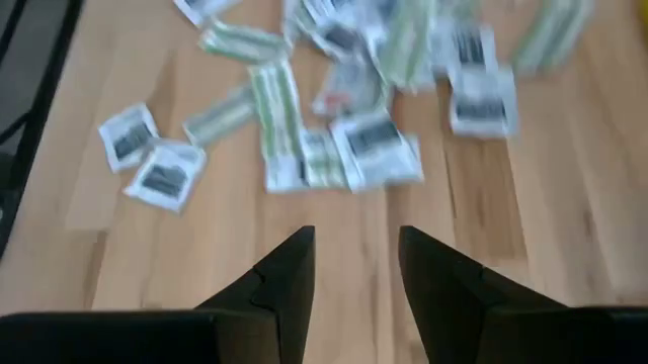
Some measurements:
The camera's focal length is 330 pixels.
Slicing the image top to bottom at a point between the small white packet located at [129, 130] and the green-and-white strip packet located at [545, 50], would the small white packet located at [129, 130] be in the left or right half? left
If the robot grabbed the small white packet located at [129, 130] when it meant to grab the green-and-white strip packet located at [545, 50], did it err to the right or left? left
